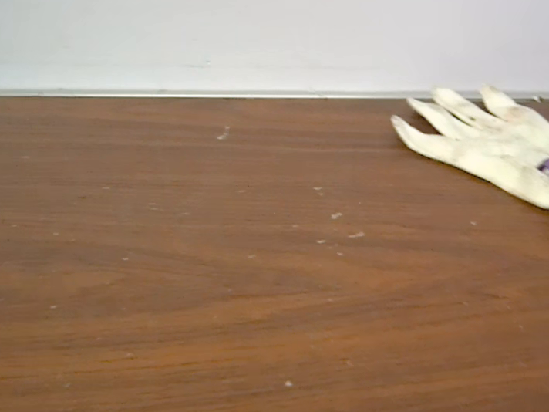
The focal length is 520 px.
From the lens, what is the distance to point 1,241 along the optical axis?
328 millimetres

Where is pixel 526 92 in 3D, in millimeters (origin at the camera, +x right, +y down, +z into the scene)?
(246, -102, 480)

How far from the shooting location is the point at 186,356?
247 mm

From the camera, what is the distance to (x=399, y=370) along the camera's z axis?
0.233 m

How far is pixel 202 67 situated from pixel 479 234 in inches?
10.75

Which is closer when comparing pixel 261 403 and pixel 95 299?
pixel 261 403

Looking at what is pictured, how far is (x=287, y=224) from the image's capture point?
12.92 inches

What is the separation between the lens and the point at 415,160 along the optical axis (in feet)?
1.275

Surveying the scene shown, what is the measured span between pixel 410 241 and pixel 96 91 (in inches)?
11.94

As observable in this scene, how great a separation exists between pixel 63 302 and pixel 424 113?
0.299 meters

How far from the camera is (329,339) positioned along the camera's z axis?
0.824 ft

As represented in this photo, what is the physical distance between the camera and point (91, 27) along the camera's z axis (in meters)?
0.451

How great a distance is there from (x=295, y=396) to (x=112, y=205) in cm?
18.7

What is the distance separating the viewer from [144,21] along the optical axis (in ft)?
1.469

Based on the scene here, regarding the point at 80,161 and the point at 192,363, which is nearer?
the point at 192,363

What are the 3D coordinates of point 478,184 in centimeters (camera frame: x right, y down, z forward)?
(14.9, -1.4, 35.9)

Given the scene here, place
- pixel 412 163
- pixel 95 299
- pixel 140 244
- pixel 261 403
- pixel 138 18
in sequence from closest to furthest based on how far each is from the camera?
pixel 261 403 < pixel 95 299 < pixel 140 244 < pixel 412 163 < pixel 138 18

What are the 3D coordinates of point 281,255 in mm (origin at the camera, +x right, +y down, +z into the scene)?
(6, 28, 304)

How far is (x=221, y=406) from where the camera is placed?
22.4 cm

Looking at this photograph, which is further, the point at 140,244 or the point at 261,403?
the point at 140,244

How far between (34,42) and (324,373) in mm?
362

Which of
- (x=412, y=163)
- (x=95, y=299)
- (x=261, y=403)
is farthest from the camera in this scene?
(x=412, y=163)

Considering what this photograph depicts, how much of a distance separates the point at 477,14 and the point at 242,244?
29.6 centimetres
